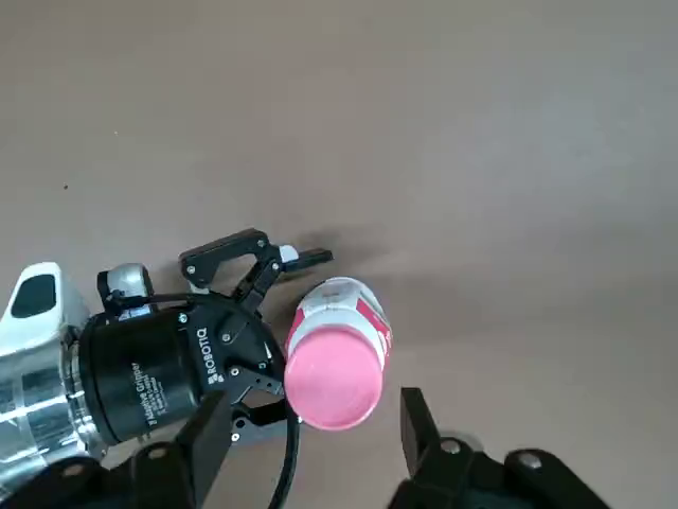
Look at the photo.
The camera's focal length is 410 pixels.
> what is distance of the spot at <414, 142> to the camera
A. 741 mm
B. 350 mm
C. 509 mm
B
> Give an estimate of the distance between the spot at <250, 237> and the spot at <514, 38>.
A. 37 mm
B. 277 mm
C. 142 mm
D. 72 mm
B
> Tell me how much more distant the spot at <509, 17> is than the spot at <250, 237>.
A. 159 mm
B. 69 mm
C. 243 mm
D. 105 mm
B
